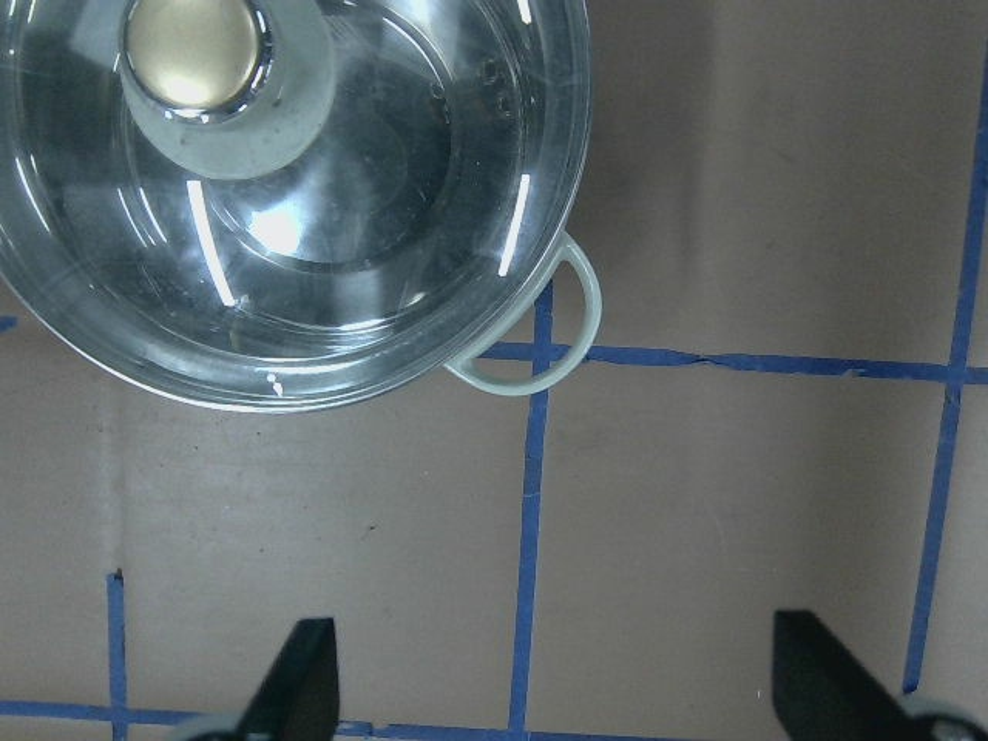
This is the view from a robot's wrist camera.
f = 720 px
Prompt: The lid at (272, 204): left or right of the hand?
Response: left

Prompt: Advance the TCP 0.3 meters along its approach direction: would it remain short of the lid at (272, 204)?
Response: No.

Prompt: Per the end effector's camera, does it need to go up or down to point at the lid at (272, 204)?
Response: up

